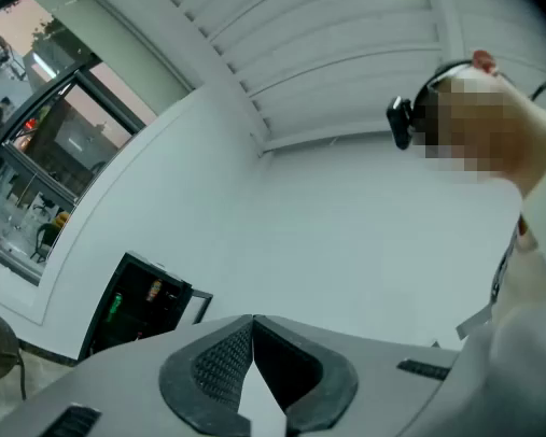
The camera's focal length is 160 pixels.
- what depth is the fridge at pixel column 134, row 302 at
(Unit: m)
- 0.668 m.
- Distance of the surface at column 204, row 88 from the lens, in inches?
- 48.0 in.
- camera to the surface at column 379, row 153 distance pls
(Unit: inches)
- 52.4 in.
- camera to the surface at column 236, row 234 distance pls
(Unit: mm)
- 1356 mm.
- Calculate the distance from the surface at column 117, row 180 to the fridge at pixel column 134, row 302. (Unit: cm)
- 76.9 cm.
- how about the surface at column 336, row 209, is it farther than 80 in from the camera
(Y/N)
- N.
